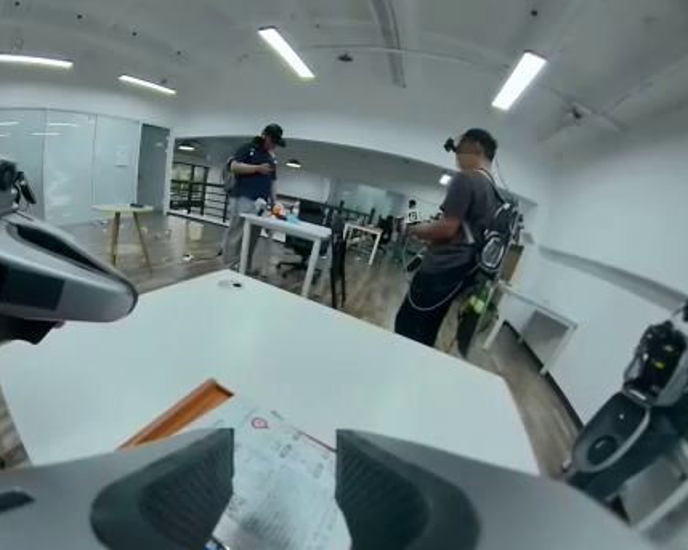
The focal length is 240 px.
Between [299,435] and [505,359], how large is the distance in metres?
3.227

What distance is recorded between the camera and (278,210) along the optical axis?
7.889 ft

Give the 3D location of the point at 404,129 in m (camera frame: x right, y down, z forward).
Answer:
(1.093, -2.441, 3.952)

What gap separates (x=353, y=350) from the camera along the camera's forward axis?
44.4cm

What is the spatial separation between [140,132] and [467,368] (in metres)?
6.927

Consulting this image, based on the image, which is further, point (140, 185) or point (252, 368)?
point (140, 185)

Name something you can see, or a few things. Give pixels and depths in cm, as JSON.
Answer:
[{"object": "shallow orange tray", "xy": [172, 414], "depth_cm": 12.5}]

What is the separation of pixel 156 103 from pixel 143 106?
0.338 meters

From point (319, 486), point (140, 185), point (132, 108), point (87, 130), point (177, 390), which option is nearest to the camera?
point (319, 486)

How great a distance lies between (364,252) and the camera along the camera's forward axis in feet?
19.154

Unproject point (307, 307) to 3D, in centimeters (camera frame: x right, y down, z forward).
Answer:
(-8.5, 7.5, 56.2)

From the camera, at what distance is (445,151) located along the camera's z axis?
3896 millimetres

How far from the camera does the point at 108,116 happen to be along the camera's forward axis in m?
3.193

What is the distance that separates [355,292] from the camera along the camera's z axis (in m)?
3.220

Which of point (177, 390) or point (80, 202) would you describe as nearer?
point (177, 390)

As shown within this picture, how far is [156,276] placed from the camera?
2097mm

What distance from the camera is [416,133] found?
393.0cm

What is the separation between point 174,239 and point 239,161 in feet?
7.111
